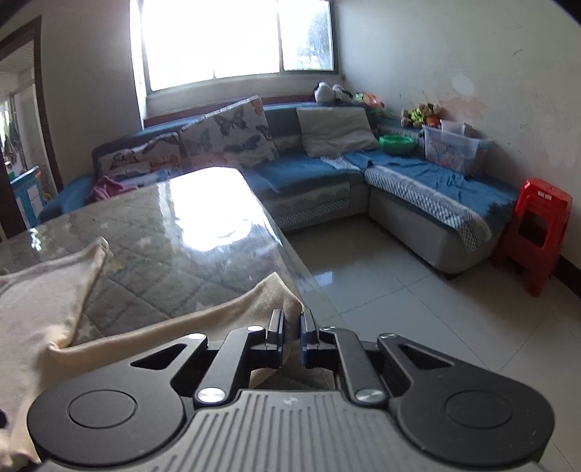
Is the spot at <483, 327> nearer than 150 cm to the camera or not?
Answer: yes
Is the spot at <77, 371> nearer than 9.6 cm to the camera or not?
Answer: no
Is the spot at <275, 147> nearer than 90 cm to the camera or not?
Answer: no
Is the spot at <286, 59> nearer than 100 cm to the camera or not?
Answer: no
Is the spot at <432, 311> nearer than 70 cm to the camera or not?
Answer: no
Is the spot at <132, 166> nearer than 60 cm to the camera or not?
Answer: no
